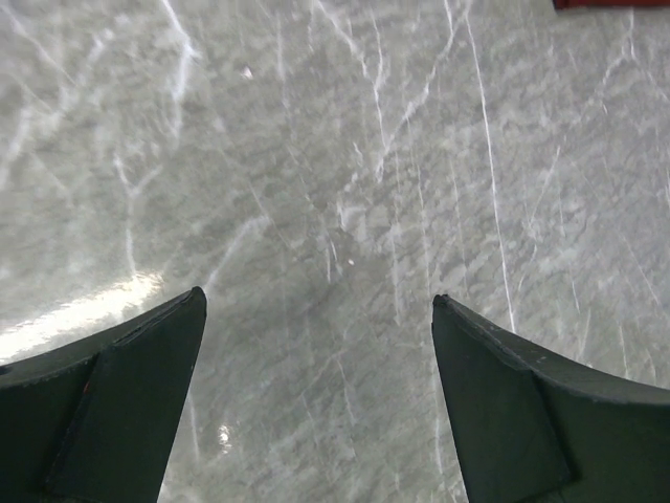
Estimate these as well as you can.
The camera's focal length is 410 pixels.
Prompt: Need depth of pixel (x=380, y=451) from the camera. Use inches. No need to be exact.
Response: 12 in

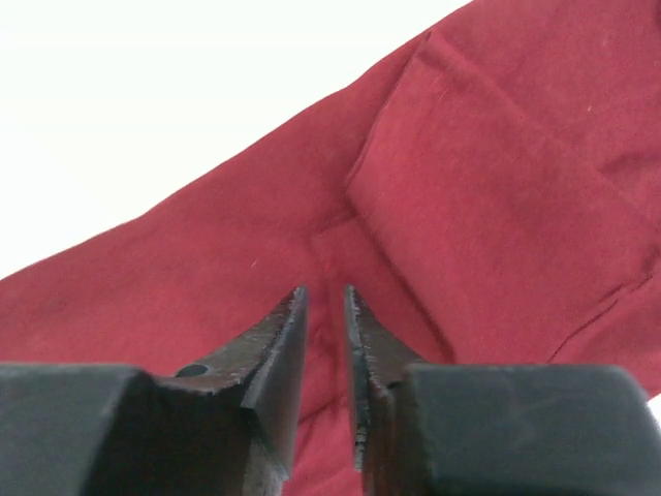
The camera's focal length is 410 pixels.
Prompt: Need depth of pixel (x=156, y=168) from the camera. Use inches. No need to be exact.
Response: 7 in

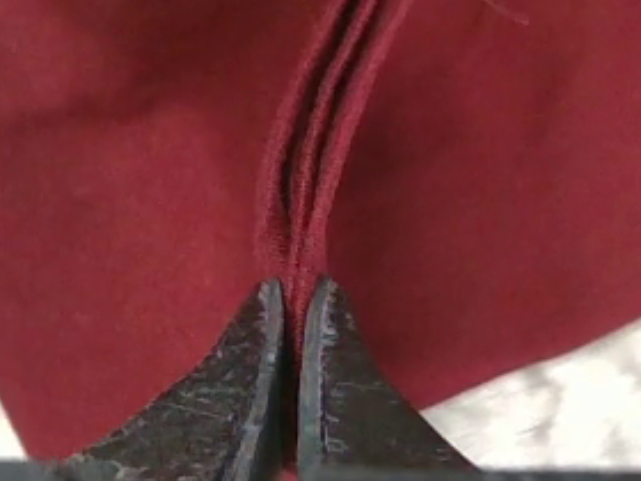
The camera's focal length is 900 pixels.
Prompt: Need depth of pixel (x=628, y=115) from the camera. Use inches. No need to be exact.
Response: 9 in

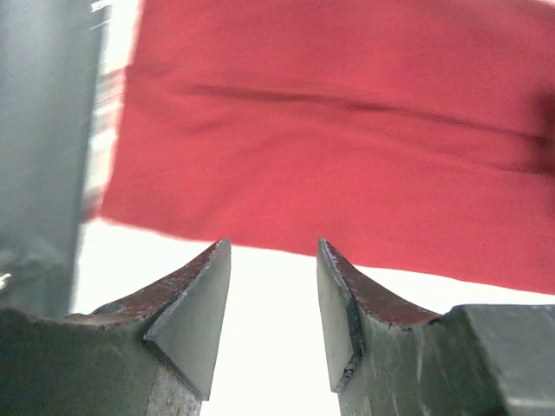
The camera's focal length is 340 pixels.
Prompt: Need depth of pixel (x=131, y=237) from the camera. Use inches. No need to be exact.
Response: 10 in

